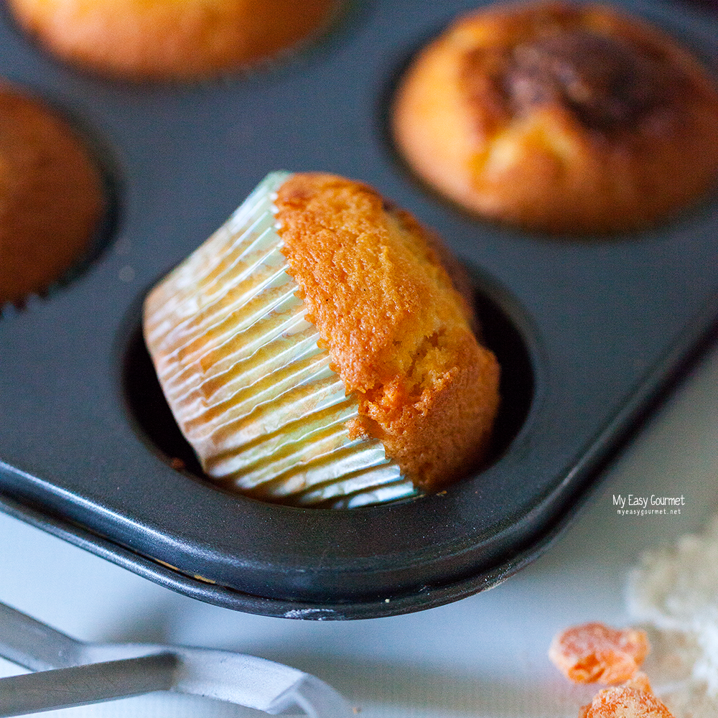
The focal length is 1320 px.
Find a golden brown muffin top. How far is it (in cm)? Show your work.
Pixel: (390, 324)
Edges: (310, 174), (467, 469)
Span in the image = sqrt((467 - 310)^2 + (469 - 174)^2) = 334 px
Real span: about 5.8 cm
Distance = focal length * real span / span in the image = 1320 * 5.8 / 334 = 22.9 cm
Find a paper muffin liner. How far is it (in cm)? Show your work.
Pixel: (259, 373)
Edges: (199, 250), (325, 505)
Span in the image = sqrt((325 - 199)^2 + (505 - 250)^2) = 284 px
Real span: about 5.1 cm
Distance = focal length * real span / span in the image = 1320 * 5.1 / 284 = 23.7 cm
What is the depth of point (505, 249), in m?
0.286
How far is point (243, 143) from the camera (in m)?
0.309
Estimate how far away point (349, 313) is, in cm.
22.6
